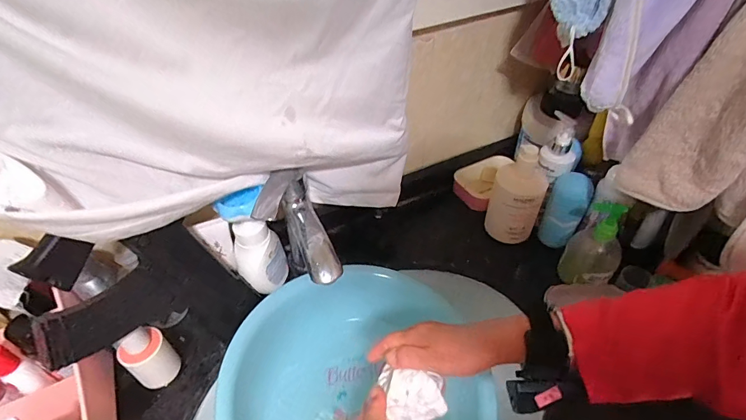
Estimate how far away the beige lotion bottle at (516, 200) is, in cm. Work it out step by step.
Endpoints: (534, 145), (500, 242)
Actual size ≈ 16.0 cm
Apparent size = √((534 - 500)² + (242 - 145)²) = 103 px
Focal length ≈ 400 px
Depth = focal length × actual size / apparent size = 400 × 16.0 / 103 = 62.1 cm
